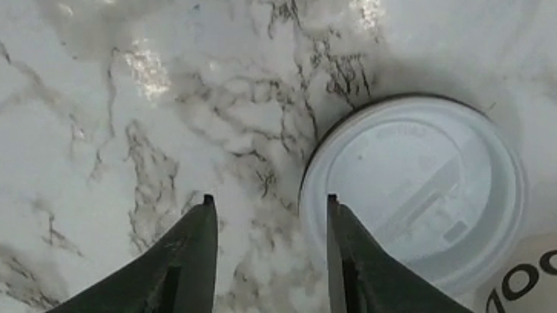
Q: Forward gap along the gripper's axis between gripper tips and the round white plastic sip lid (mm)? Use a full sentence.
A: Projected onto the approach axis, the distance from the fingertips to the round white plastic sip lid comes to 70 millimetres.
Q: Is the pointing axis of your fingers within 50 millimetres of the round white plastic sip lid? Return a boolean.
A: False
